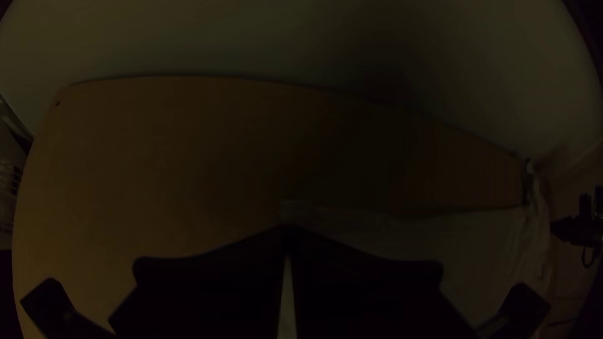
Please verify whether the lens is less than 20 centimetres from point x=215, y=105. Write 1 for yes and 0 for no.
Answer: 1
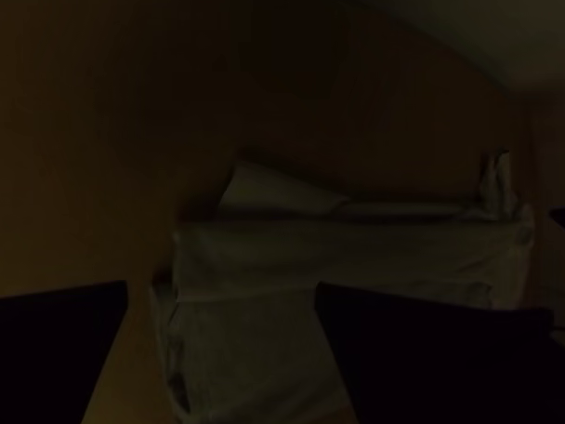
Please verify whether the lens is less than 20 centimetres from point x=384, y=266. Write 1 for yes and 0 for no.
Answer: 0
